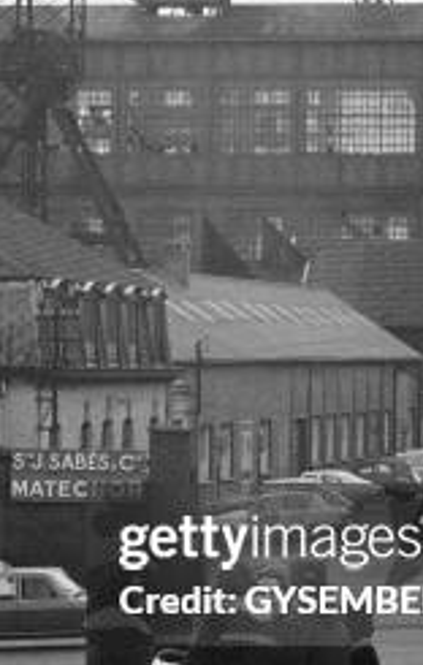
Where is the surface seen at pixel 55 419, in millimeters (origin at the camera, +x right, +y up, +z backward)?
(-3724, -2072, -71203)

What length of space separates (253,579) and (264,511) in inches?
2040

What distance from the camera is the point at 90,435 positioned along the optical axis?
75330mm

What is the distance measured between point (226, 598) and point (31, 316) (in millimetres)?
55494

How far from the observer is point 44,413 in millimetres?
71954

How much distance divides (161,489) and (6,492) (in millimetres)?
4567

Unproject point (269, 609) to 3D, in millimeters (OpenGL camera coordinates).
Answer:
(316, -1498, -16147)

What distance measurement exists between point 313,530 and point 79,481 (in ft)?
19.1

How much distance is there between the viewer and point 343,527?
7086 cm

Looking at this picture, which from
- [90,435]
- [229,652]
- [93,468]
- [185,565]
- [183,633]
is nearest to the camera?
[229,652]

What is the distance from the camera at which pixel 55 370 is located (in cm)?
7175

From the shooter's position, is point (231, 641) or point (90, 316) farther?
point (90, 316)

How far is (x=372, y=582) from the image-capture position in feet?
209

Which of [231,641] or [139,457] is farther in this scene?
[139,457]

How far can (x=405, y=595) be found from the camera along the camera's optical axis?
6218 centimetres

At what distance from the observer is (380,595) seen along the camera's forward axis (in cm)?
6121

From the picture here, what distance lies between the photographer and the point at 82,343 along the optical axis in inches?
2982

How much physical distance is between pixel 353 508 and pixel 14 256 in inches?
434

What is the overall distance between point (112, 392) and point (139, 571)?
60.4 meters

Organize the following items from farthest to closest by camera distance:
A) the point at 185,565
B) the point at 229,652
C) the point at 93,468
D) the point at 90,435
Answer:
the point at 90,435, the point at 93,468, the point at 185,565, the point at 229,652

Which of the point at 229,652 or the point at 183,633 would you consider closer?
the point at 229,652

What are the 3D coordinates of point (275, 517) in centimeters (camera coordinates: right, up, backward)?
(145, -421, -6800)

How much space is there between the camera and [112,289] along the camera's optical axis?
79.8m
